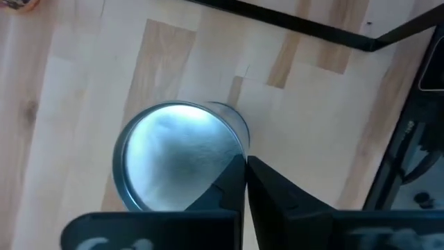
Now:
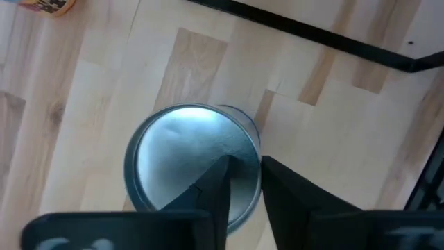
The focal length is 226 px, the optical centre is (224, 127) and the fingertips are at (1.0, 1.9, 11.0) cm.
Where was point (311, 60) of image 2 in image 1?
[277, 45]
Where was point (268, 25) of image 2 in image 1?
[234, 12]
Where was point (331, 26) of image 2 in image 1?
[294, 10]
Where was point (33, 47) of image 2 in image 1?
[1, 44]
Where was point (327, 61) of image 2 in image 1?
[292, 45]
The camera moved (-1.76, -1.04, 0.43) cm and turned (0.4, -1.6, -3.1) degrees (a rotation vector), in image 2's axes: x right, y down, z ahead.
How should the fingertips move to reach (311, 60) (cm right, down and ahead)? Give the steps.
Same point in image 1: (277, 45)
Lens distortion: small
Without the rotation = (277, 45) rotated by (-0.4, 1.6, 3.1) degrees = (288, 49)
Parallax in x = 288 - 311 = -23 px
Pixels from centre = 288 - 224 = 64 px
Depth = (focal length · move right - pixels from centre · move ahead) / parallax = (226 · (-1.76) - 64 · 0.43) / (-23) = (-397.76 - 27.52) / (-23) = -425.28 / (-23) = 18.5 cm
Right of the camera = (x - centre x) · depth / focal length = (311 - 224) · 18.5 / 226 = 7.1 cm
Down from the camera = (y - centre y) · depth / focal length = (60 - 127) · 18.5 / 226 = -5.5 cm
Offset = (right, down, depth) - fingertips = (7.1, -5.5, 18.5) - (1.0, 1.9, 11.0) = (6.1, -7.4, 7.5) cm
If I closed now, would that point be between the fingertips? no
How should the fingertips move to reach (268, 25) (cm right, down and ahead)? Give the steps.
Same point in image 1: (234, 12)
Lens distortion: small
Without the rotation = (234, 12) rotated by (-0.4, 1.6, 3.1) degrees = (246, 15)
Parallax in x = 246 - 268 = -22 px
Pixels from centre = 246 - 224 = 22 px
Depth = (focal length · move right - pixels from centre · move ahead) / parallax = (226 · (-1.76) - 22 · 0.43) / (-22) = (-397.76 - 9.46) / (-22) = -407.22 / (-22) = 18.5 cm
Right of the camera = (x - centre x) · depth / focal length = (268 - 224) · 18.5 / 226 = 3.6 cm
Down from the camera = (y - centre y) · depth / focal length = (25 - 127) · 18.5 / 226 = -8.3 cm
Offset = (right, down, depth) - fingertips = (3.6, -8.3, 18.5) - (1.0, 1.9, 11.0) = (2.6, -10.2, 7.5) cm
If I closed now, would that point be between the fingertips? no
